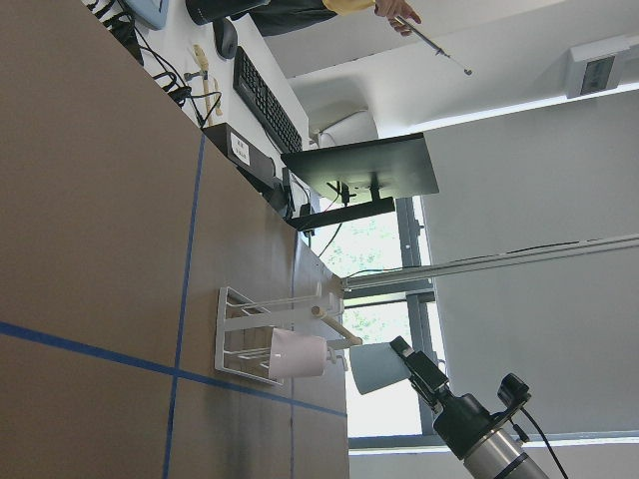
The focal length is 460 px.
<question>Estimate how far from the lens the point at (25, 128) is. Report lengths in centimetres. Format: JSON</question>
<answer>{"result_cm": 45}</answer>
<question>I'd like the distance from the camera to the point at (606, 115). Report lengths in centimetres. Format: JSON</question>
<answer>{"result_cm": 259}</answer>
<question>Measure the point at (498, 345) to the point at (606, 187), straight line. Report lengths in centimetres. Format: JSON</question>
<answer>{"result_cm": 104}</answer>
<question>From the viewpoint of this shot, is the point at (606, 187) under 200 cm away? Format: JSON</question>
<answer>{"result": false}</answer>
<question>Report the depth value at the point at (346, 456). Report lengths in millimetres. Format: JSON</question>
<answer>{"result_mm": 1228}</answer>
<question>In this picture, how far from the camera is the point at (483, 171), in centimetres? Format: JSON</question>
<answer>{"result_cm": 273}</answer>
